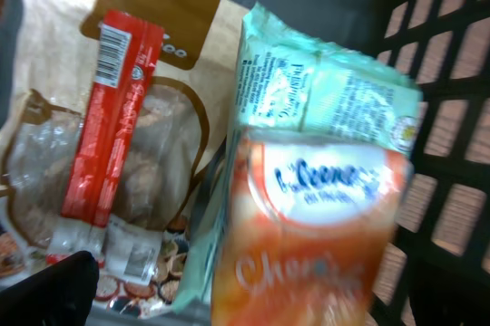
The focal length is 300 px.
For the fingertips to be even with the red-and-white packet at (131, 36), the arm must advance 11.2 cm.
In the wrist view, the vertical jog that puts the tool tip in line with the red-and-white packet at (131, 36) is 6.4 cm up.
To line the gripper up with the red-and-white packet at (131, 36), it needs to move 6.8 cm left.
